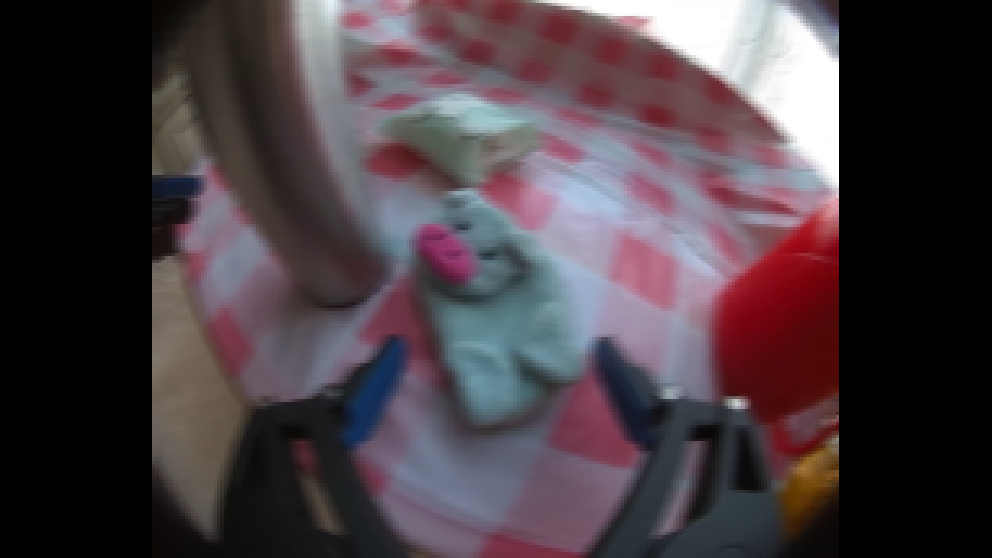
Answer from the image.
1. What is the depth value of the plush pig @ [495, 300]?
5.3 inches.
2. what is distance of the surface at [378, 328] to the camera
5.1 inches.
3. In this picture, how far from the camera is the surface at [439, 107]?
7.5 inches.
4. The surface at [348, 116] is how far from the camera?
3.0 inches.
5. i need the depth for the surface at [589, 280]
6.4 inches.
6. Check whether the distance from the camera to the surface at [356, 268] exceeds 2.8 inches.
Yes.
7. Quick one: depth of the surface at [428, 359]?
4.9 inches.
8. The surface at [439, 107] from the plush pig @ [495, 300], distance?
6.7 inches.
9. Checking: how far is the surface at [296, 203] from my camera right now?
2.9 inches.
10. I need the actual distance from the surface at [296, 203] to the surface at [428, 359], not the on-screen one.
3.7 inches.
